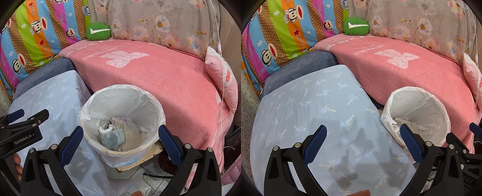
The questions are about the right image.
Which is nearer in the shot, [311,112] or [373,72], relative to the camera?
[311,112]

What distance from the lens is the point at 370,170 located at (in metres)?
0.16

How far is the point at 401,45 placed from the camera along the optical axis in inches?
25.95

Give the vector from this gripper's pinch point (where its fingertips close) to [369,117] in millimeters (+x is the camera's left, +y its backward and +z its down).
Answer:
(-18, -134, 20)

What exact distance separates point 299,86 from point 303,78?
6.3cm

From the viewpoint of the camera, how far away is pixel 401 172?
15.2cm

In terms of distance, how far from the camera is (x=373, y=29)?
942 millimetres

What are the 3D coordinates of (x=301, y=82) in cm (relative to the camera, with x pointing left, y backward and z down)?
(32.4, -40.4, -8.7)

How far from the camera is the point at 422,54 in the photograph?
0.53 meters

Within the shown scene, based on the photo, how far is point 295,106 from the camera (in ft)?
0.96

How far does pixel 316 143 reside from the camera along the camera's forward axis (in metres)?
0.07

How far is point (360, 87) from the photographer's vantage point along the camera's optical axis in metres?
0.36

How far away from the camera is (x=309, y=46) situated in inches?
31.39

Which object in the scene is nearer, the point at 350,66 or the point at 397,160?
the point at 397,160

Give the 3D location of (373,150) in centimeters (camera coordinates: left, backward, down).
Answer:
(-2.3, -19.9, 12.5)

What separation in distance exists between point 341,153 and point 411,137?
180mm

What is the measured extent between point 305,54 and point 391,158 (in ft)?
3.78

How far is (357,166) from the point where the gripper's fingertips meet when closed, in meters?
0.13

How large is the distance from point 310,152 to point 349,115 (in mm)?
211

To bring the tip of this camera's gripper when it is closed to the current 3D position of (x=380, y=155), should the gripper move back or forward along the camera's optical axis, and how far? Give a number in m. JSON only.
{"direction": "forward", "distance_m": 0.059}

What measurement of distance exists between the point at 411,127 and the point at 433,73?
0.29 meters

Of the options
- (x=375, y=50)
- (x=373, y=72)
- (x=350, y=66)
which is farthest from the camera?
(x=350, y=66)

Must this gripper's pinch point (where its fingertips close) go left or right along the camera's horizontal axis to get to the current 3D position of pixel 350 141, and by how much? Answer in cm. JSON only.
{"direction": "left", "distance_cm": 3.2}

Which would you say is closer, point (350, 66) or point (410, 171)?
point (410, 171)

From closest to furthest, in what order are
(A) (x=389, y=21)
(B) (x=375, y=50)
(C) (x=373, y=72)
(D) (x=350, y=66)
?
(C) (x=373, y=72) < (B) (x=375, y=50) < (D) (x=350, y=66) < (A) (x=389, y=21)

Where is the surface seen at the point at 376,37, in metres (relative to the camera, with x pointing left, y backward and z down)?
(-0.139, -0.833, -0.658)

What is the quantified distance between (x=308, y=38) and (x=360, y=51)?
69.9 cm
